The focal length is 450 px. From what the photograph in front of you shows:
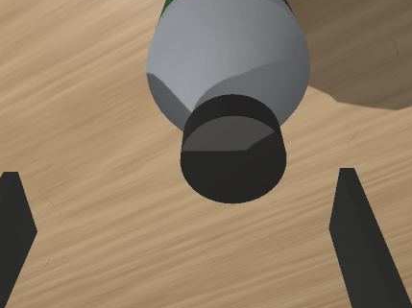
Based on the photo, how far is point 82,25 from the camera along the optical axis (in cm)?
31.3

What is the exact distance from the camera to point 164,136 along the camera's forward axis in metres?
0.362

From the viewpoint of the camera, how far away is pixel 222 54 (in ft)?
0.477

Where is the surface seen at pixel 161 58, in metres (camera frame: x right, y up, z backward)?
(-0.016, 0.035, -0.164)

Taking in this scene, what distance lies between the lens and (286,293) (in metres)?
0.463

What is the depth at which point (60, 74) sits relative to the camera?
1.095 feet

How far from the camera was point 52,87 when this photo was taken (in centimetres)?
34.0

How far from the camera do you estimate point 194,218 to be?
409 millimetres

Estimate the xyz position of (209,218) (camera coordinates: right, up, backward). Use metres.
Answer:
(0.003, -0.058, -0.409)

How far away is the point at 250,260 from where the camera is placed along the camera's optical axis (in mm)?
438

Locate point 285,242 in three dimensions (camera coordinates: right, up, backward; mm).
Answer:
(75, -82, -424)

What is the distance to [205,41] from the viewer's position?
150 millimetres

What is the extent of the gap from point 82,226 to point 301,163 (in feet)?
0.673
